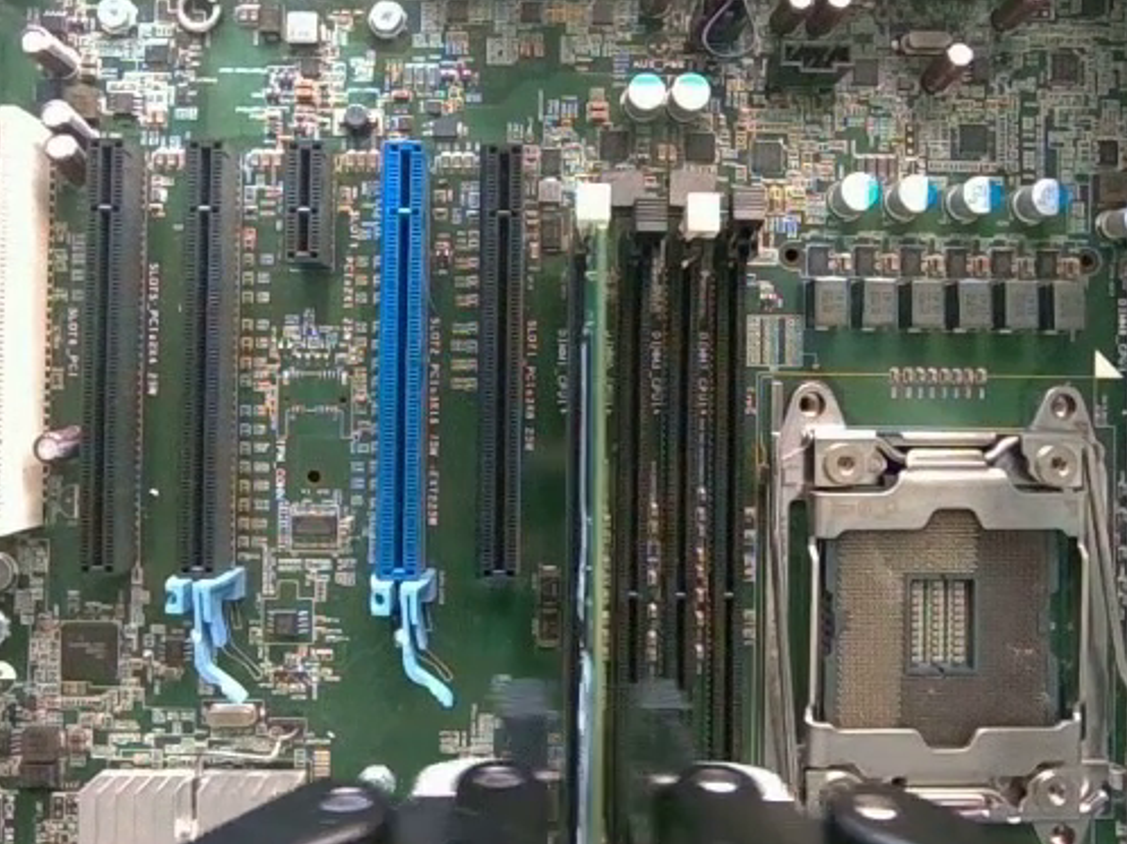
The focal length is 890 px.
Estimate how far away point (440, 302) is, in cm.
19.5
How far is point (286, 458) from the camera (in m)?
0.194
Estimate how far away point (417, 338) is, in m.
0.188
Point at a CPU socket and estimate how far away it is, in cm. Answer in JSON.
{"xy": [947, 616], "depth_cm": 19.6}
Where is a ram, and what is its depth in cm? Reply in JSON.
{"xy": [594, 503], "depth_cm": 18.9}
